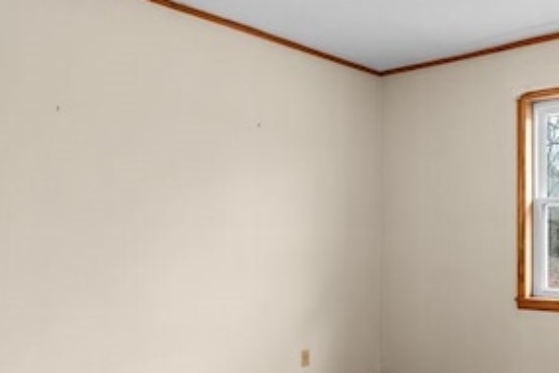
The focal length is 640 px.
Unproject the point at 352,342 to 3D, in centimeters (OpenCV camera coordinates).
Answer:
(55, 118, 471)

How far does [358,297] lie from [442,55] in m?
1.89

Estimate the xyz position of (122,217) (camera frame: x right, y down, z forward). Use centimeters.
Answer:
(-79, 18, 359)

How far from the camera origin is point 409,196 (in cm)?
478

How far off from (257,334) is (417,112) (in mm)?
2028

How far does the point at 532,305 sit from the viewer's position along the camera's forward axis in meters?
3.89

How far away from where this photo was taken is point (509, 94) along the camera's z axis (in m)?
4.17

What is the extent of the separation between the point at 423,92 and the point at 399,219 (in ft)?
3.19

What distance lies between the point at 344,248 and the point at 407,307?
657 mm

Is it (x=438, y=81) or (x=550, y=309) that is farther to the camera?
(x=438, y=81)

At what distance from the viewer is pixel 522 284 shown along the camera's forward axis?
3.96m

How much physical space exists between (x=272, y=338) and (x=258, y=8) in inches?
80.3

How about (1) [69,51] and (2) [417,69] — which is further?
(2) [417,69]

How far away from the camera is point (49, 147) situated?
3371 millimetres

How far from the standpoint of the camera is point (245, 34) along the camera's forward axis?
421cm

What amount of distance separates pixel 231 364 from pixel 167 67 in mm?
1773

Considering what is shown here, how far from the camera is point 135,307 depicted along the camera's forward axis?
3.60 meters

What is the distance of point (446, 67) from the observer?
460 cm

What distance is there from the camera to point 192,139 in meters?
3.92

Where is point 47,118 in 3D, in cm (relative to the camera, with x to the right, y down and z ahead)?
(-106, -31, 338)

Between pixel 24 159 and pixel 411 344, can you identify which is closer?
pixel 24 159
